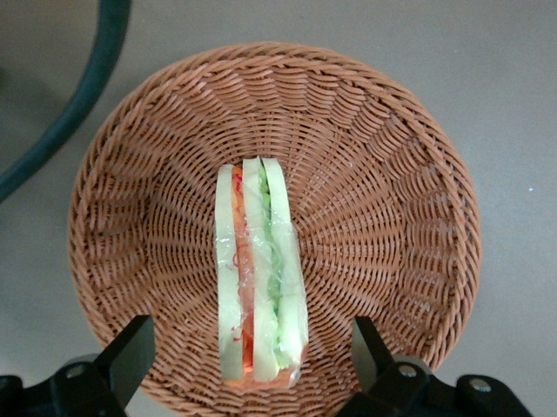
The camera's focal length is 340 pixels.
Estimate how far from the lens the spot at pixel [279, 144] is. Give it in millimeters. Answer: 263
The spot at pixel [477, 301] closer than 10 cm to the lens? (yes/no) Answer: No
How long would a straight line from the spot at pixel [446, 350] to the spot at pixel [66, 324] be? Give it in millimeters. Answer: 332
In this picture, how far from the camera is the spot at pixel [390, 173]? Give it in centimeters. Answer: 26.1
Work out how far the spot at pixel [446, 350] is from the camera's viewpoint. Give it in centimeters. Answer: 23.8
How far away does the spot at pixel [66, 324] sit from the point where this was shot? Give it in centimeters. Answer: 32.0
